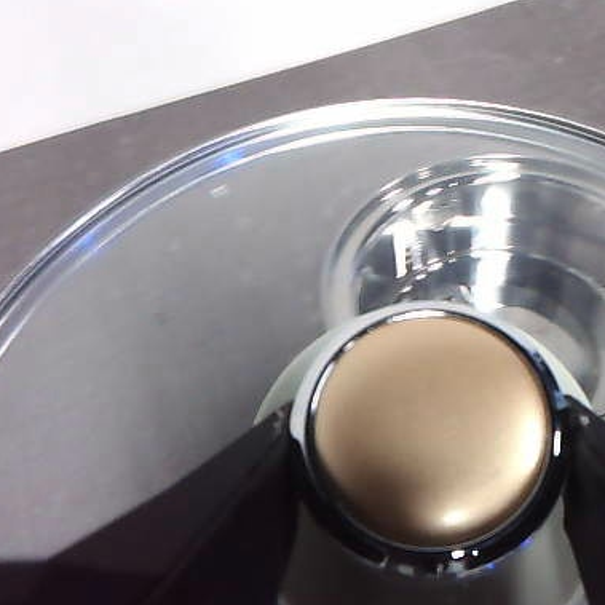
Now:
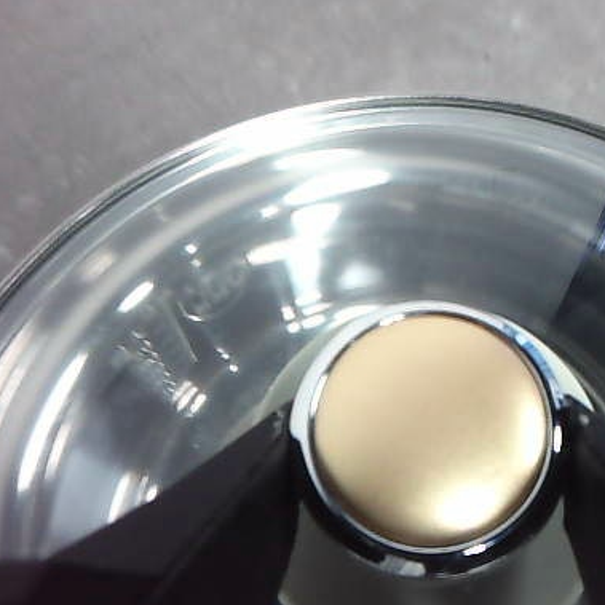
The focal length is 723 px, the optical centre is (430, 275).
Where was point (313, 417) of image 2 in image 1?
moved
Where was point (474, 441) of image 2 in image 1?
moved
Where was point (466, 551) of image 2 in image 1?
moved
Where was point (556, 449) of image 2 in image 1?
moved
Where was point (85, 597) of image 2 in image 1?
on the gripper
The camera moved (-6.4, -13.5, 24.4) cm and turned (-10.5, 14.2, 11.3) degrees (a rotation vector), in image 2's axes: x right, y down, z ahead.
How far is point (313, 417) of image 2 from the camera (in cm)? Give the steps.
In image 1: it moved, so can't triangulate
Depth by eye ~ 11.0 cm
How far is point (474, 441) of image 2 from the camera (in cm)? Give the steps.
In image 1: it moved, so can't triangulate
Depth by eye ~ 10.8 cm
